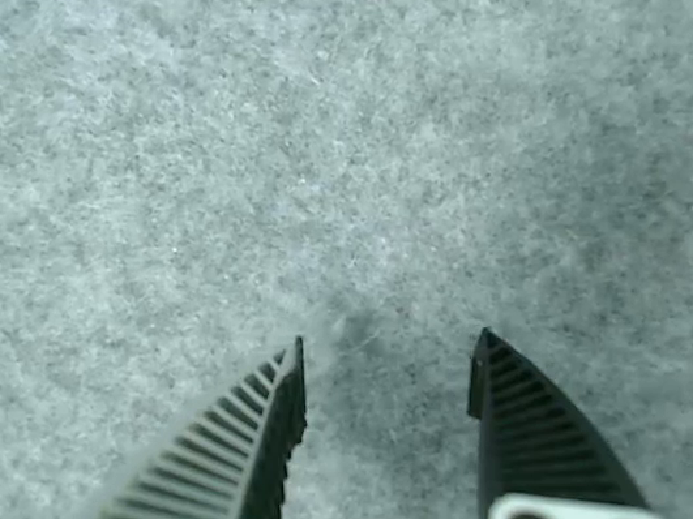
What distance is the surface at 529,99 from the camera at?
13.6 centimeters.
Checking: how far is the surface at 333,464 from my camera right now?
14.5 centimeters.
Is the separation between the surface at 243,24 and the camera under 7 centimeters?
No.
